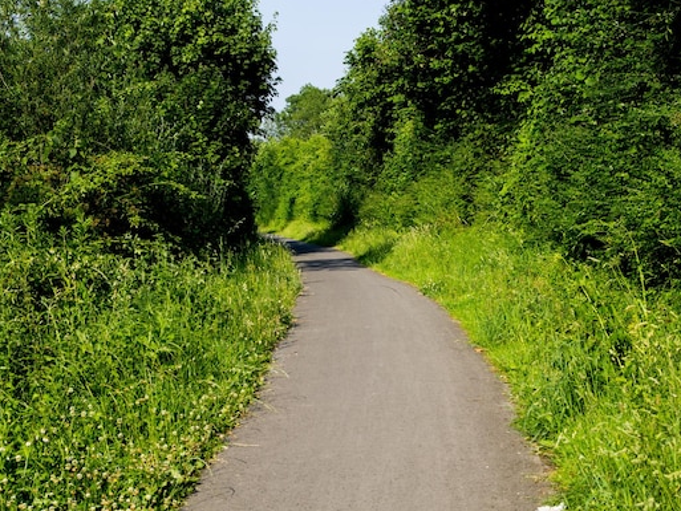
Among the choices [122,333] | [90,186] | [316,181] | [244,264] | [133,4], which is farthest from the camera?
[316,181]

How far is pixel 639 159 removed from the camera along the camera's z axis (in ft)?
28.6

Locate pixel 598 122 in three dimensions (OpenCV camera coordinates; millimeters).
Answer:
(3789, -1953, 10672)

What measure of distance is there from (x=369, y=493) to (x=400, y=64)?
22360 mm

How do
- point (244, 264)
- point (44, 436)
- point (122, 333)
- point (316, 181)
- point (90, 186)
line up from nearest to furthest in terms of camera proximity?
point (44, 436) → point (122, 333) → point (90, 186) → point (244, 264) → point (316, 181)

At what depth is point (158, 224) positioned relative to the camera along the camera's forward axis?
1188 centimetres

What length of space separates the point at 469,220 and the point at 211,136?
7.23 metres

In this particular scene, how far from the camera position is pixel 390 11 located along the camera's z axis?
88.3 feet

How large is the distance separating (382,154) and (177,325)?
2728cm

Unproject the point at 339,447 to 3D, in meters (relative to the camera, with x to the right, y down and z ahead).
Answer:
(-0.01, 1.63, 6.13)

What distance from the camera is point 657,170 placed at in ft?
25.9

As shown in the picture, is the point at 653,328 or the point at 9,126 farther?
the point at 9,126

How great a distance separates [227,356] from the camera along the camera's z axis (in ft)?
27.2

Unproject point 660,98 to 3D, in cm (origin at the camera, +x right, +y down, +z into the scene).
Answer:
(397, -194, 900)

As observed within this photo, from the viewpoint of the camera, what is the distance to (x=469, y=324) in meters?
10.9

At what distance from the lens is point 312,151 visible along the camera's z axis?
46264mm

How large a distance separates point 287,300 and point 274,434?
6.31 metres

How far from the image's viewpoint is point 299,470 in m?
5.71

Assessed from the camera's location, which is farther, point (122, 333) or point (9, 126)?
point (9, 126)

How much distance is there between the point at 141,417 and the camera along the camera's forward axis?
21.2 ft

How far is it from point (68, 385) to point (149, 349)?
3.12 feet

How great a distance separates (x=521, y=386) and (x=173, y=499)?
12.1ft

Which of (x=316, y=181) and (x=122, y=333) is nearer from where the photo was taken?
(x=122, y=333)
